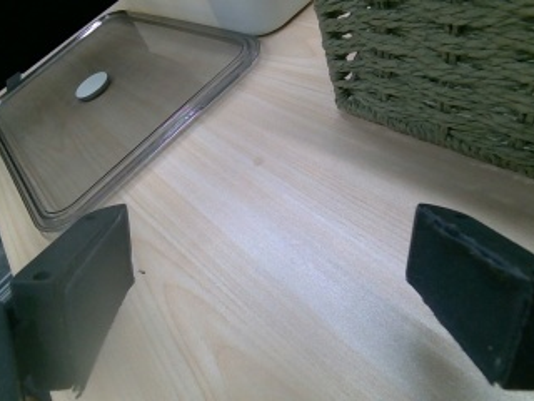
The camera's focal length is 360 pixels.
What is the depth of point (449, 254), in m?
0.081
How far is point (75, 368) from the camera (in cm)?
6.8
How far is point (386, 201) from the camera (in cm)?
15.6
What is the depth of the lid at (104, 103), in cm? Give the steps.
True size ≈ 20.4 cm
Edges: (13, 179), (199, 27)
Apparent size = √((199 − 13)² + (179 − 27)²) = 240 px
Distance from the camera = focal length × true size / apparent size = 360 × 20.4 / 240 = 30.6 cm
